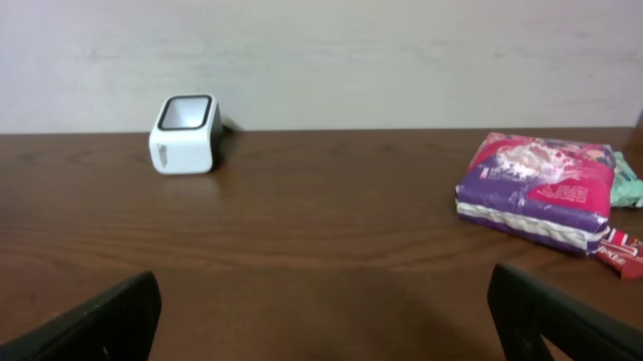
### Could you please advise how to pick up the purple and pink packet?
Grip its sides gently, without squeezing hard

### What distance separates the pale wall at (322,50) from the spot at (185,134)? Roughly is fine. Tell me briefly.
They're about 26cm apart.

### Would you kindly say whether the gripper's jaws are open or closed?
Open, holding nothing

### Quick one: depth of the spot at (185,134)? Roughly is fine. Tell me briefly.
The spot at (185,134) sits about 45cm away.

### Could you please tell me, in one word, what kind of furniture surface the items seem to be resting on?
Table

